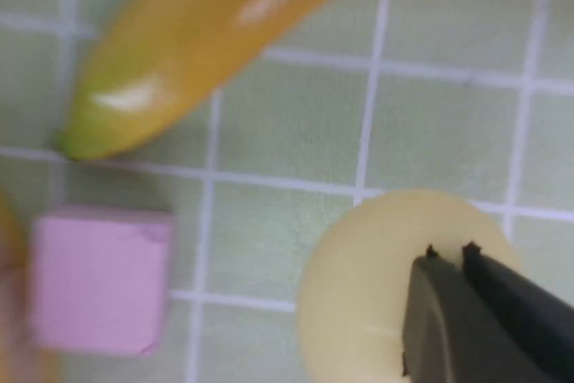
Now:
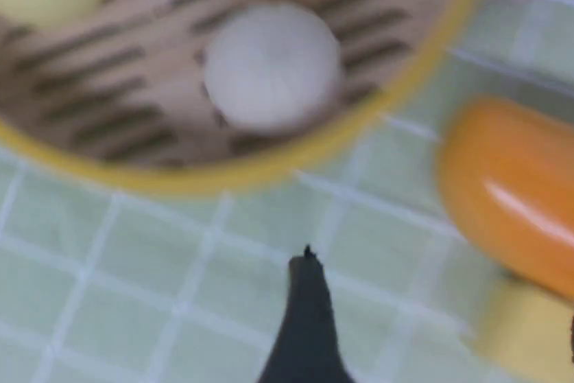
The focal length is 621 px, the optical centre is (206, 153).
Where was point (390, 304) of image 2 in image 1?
out of view
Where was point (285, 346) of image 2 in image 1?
on the gripper
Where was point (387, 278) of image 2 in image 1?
out of view
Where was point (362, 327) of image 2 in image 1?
out of view
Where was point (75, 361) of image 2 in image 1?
out of view
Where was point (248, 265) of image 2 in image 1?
out of view
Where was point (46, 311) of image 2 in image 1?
out of view
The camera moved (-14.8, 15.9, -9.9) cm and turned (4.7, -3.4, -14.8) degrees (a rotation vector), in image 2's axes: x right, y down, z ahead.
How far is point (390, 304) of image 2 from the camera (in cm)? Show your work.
Same point in image 1: out of view, so can't triangulate
Estimated depth ~ 30.9 cm
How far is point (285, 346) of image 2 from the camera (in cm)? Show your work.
Same point in image 1: it moves with the camera, so can't triangulate
Estimated depth ~ 8.9 cm
